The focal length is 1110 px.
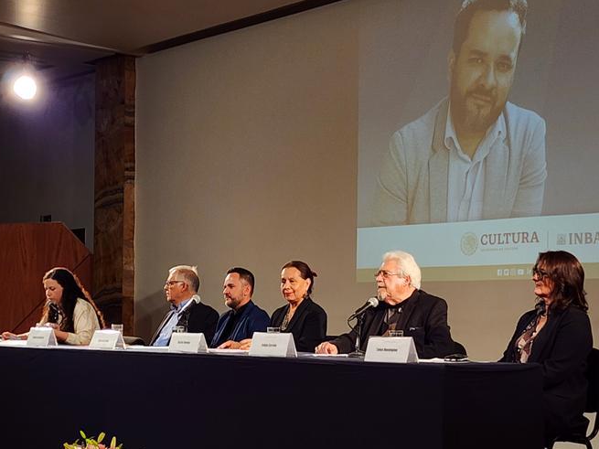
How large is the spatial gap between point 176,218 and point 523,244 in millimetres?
3876

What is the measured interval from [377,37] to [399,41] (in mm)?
246

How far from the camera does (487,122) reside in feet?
23.6

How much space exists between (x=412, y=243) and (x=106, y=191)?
3.82 metres

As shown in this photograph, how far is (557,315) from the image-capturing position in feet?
14.3

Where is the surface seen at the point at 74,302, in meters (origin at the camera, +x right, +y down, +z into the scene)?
(-1.42, 0.49, 7.04)

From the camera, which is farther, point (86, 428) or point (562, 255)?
point (86, 428)

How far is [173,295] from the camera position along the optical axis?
21.1ft

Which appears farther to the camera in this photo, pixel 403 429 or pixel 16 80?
pixel 16 80

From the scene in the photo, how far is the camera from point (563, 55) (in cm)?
680

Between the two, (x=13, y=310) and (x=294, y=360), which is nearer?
(x=294, y=360)

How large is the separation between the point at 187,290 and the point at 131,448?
1445mm

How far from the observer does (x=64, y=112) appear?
38.8 feet

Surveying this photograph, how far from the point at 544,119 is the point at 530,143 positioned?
172mm

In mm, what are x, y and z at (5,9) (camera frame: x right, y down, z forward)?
(-2301, -1685, 8830)

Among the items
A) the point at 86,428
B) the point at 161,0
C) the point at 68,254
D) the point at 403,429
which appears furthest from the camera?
the point at 68,254

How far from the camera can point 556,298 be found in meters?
4.40

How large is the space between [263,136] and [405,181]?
67.1 inches

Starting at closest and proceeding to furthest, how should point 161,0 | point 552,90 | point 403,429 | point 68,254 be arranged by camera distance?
1. point 403,429
2. point 552,90
3. point 161,0
4. point 68,254

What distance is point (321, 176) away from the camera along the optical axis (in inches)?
334

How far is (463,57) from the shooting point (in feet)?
24.2

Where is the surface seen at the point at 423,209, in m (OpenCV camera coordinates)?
(0.85, -0.10, 7.59)

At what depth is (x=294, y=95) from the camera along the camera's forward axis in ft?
28.7
